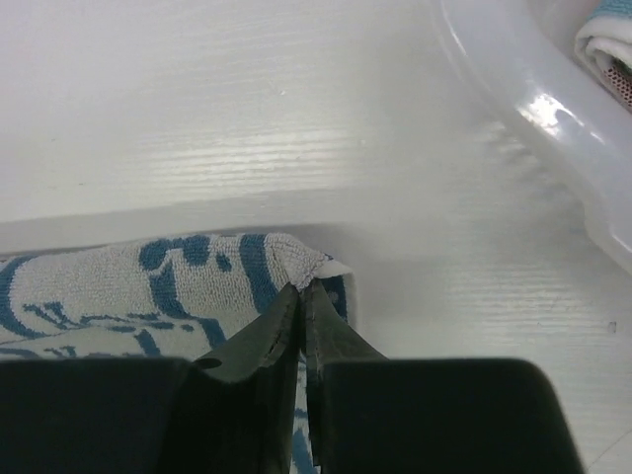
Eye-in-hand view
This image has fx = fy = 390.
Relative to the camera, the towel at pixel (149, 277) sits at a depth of 172 millimeters.
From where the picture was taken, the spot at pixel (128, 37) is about 187 millimeters away.
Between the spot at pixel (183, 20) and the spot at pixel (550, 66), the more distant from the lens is the spot at pixel (183, 20).
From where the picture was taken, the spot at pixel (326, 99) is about 172 millimeters away.
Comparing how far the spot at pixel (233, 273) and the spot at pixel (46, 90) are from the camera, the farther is the spot at pixel (46, 90).
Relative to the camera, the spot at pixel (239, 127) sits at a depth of 183 millimeters.
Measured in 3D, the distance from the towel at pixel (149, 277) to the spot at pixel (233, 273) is 39 millimeters.
